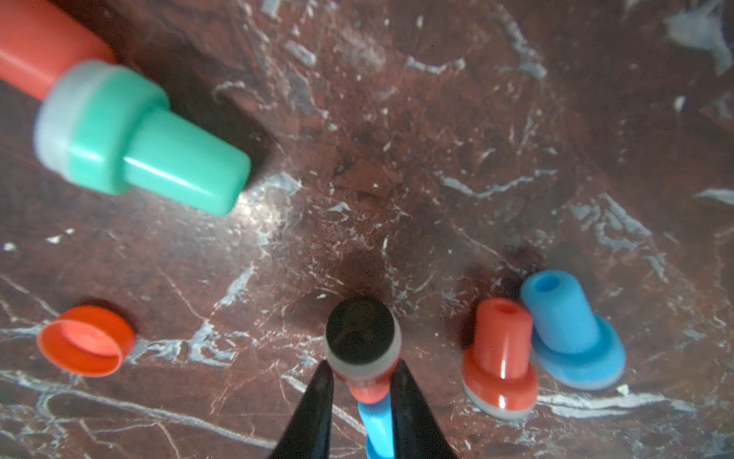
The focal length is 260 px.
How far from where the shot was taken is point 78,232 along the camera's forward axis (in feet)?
0.274

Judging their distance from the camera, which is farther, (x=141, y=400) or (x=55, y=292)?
(x=141, y=400)

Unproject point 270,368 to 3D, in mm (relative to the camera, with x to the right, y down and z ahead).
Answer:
(-40, 59, 113)

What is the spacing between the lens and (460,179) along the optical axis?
83mm

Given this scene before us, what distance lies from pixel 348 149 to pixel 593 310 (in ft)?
0.396

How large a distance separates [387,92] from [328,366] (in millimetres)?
83

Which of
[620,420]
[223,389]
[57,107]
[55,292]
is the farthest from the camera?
[620,420]

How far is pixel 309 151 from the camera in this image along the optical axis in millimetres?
77

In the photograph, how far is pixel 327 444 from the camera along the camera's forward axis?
0.084 metres

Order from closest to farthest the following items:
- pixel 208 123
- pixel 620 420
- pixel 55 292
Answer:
pixel 208 123 → pixel 55 292 → pixel 620 420

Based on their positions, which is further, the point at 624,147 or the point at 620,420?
the point at 620,420

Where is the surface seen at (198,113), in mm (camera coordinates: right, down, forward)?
(-45, -29, 71)

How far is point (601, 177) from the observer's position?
3.34 inches

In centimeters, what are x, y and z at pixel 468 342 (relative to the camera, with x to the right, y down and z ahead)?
(4.7, 4.7, 11.3)

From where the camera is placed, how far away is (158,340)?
104 millimetres

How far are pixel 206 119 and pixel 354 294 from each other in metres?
0.072

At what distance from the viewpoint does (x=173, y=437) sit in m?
0.130

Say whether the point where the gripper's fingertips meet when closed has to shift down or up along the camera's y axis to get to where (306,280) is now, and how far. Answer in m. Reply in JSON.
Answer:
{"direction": "up", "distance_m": 0.032}

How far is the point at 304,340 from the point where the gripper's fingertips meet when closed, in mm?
28

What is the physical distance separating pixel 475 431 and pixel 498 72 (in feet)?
0.536

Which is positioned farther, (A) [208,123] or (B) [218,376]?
(B) [218,376]

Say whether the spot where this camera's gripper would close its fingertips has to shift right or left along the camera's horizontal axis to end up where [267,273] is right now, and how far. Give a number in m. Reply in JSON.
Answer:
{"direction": "left", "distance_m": 0.035}

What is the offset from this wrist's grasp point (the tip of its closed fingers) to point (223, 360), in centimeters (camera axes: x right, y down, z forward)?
(-5.9, 0.3, 1.5)

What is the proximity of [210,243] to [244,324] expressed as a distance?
35 millimetres

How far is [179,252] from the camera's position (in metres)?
0.088

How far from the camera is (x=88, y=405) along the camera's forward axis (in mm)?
117

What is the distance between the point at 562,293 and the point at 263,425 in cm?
14.4
